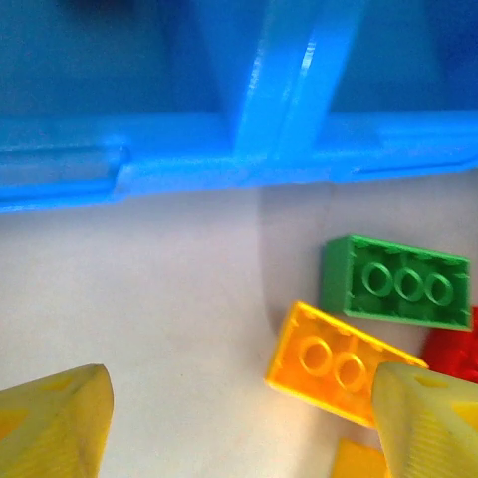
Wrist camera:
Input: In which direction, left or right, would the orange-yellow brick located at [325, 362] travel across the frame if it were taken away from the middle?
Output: right
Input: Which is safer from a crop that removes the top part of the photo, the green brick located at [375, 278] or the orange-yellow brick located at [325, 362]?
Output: the orange-yellow brick
